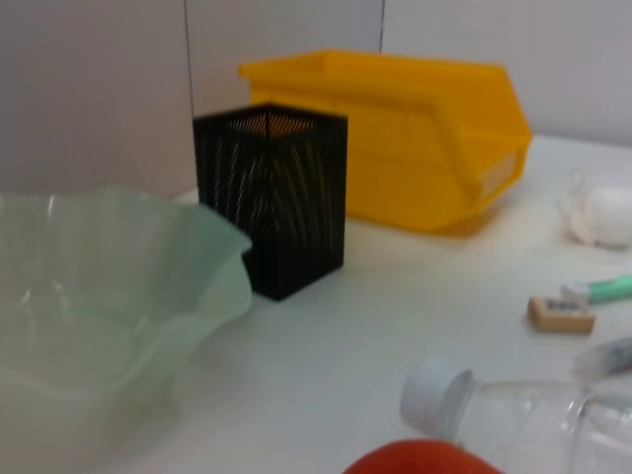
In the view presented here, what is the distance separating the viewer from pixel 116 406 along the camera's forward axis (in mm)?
287

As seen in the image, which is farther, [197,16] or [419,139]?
[197,16]

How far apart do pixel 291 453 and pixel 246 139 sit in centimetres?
17.9

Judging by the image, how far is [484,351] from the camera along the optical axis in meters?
0.348

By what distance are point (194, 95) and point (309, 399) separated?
0.346 m

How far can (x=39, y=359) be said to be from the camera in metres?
0.338

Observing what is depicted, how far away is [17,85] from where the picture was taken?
406 millimetres

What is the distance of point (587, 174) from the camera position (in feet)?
2.121

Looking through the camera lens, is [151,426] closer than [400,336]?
Yes

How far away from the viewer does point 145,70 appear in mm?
500

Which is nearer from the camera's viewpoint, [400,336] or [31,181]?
[400,336]

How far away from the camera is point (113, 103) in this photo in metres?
0.478

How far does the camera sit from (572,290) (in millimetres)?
394

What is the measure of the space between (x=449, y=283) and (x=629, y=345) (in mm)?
119

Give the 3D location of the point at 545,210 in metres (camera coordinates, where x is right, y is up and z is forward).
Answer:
(0.215, 0.026, 0.551)

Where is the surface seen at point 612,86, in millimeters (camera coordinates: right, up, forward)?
(374, 190, 750)

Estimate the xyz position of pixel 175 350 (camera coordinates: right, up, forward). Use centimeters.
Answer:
(-6.2, -5.1, 28.0)

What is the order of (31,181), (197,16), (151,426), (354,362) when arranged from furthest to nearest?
1. (197,16)
2. (31,181)
3. (354,362)
4. (151,426)

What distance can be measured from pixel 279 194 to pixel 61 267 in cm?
15.2

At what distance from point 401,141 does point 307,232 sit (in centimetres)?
11.6

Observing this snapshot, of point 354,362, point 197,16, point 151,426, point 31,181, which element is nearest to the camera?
point 151,426

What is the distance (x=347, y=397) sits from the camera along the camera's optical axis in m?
0.310

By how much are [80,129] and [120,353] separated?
196 mm
